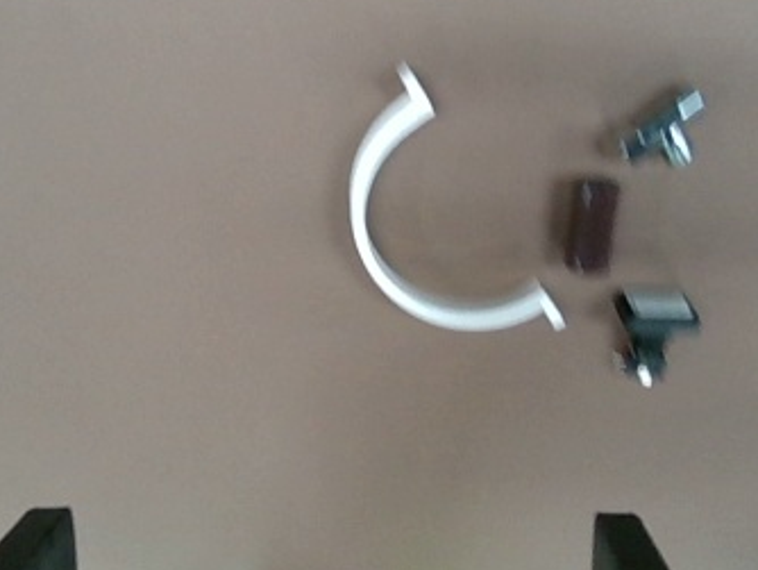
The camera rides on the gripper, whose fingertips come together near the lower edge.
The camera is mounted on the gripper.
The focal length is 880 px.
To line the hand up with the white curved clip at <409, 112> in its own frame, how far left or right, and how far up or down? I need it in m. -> To line the gripper up with the white curved clip at <409, 112> in its own frame, it should move 0.023 m to the right and 0.101 m up.
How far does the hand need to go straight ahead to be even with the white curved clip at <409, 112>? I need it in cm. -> That'd be 39.2 cm.
